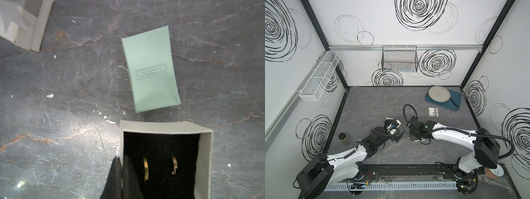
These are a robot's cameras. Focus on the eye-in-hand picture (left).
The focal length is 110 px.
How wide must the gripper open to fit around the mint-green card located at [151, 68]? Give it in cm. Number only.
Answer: 5
